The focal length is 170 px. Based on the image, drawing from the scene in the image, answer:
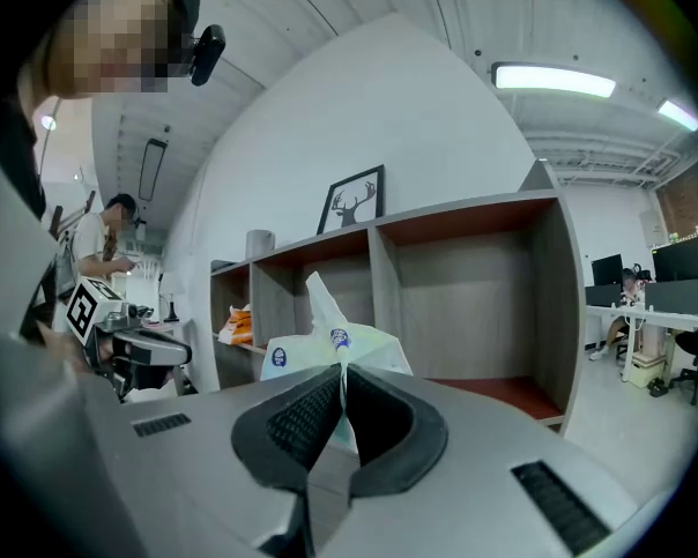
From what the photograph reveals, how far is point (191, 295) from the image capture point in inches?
43.46

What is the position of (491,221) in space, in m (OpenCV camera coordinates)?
(0.212, -0.087, 0.211)

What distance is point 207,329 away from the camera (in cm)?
87.9

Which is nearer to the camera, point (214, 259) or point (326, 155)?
point (326, 155)

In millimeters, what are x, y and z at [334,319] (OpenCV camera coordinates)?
(-11, 31, 131)

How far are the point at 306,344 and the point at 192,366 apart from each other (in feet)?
5.980

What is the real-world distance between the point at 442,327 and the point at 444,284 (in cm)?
7.9

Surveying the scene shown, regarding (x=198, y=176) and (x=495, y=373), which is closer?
(x=495, y=373)

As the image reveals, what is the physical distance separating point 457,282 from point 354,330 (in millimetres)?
255

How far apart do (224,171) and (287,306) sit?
1190 millimetres

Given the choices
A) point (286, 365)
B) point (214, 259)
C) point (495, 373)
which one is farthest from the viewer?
point (214, 259)

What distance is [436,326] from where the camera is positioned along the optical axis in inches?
11.80

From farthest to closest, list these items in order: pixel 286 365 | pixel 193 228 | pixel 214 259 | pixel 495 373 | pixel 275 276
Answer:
pixel 193 228
pixel 214 259
pixel 275 276
pixel 495 373
pixel 286 365

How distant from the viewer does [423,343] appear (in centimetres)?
30.7

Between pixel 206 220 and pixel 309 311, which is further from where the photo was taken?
pixel 206 220

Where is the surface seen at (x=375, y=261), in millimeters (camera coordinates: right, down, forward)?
(35, -24, 234)

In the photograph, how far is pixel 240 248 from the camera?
26.76 inches

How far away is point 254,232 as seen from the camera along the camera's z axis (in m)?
0.444

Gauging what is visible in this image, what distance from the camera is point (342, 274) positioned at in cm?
41.3

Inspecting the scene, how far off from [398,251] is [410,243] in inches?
1.26

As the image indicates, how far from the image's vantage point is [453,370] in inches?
10.81

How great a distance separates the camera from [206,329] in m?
0.888

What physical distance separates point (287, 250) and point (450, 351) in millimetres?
363
